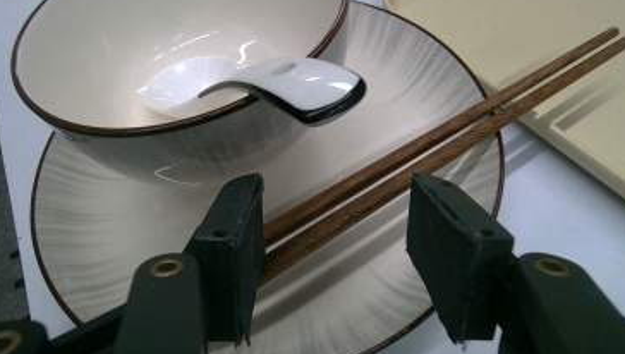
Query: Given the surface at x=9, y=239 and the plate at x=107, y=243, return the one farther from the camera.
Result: surface at x=9, y=239
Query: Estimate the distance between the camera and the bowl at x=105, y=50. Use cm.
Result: 14.8
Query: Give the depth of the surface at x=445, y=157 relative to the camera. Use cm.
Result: 13.3
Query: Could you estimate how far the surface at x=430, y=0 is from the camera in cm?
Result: 22.9
